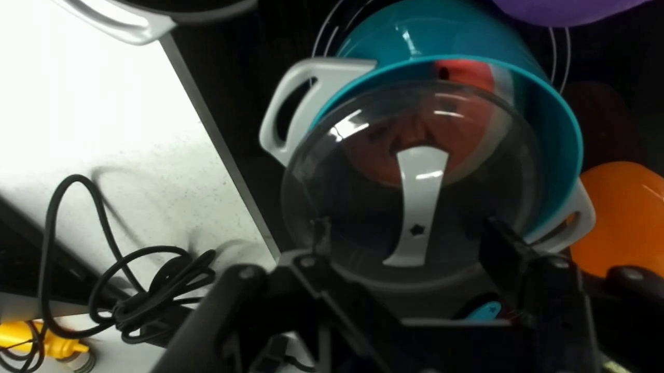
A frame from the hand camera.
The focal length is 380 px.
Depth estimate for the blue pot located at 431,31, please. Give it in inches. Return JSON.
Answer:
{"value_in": 5.5}
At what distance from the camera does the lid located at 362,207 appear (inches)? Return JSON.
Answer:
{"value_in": 6.2}
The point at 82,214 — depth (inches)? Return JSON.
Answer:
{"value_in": 13.6}
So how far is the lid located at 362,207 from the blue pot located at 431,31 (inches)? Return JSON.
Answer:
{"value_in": 2.8}
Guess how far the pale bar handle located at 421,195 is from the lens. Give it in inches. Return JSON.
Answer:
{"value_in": 5.8}
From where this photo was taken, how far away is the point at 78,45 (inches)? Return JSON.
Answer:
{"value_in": 9.2}
